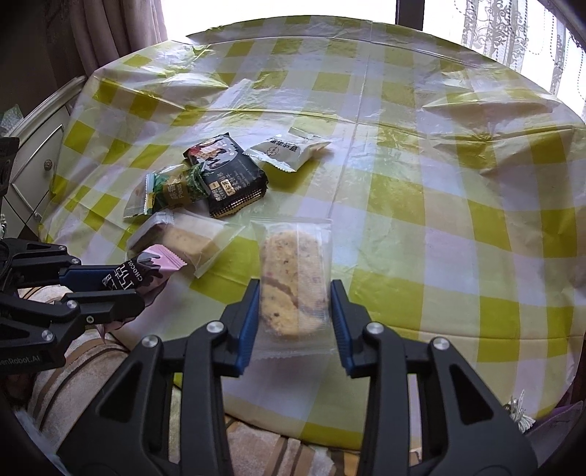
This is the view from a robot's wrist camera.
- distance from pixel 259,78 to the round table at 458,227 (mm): 394
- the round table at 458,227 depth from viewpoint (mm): 172
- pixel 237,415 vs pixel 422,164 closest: pixel 237,415
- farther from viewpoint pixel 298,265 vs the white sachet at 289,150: white sachet at 289,150
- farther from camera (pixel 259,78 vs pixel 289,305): pixel 259,78
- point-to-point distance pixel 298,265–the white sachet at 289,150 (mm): 136
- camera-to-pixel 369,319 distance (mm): 88
